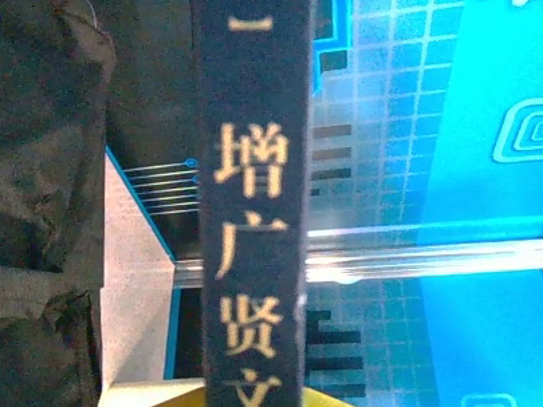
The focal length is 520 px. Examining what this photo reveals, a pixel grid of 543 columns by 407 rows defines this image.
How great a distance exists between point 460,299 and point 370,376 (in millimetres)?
198

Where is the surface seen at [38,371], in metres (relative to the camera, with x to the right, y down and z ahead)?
(-0.166, 0.120, 0.357)

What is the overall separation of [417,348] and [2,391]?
0.655 meters

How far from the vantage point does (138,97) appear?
0.604 m

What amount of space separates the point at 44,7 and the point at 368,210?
1.878 feet

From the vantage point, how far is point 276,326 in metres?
0.050

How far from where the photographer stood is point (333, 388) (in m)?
0.806

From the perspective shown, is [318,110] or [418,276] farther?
[418,276]

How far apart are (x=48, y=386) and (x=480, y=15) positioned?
510 millimetres

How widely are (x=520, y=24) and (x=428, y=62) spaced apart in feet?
0.303

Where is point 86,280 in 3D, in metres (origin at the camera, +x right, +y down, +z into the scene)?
(-0.139, 0.058, 0.383)

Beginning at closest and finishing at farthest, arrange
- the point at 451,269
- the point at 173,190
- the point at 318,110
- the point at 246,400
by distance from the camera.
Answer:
the point at 246,400 → the point at 318,110 → the point at 173,190 → the point at 451,269

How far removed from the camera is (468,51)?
563 millimetres

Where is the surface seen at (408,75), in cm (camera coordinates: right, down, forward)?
(15.0, -14.1, 59.0)

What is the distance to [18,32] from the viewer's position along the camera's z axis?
31.2 centimetres

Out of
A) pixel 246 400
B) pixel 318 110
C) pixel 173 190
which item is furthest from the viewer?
pixel 173 190

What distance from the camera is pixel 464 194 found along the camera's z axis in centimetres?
77.7

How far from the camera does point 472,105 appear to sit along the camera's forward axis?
0.628m

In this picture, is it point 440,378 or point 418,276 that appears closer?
point 440,378

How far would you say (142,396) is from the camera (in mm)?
566

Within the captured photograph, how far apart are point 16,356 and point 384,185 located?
55.1 centimetres

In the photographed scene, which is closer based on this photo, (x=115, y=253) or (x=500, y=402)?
(x=115, y=253)

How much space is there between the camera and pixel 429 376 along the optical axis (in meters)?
0.795
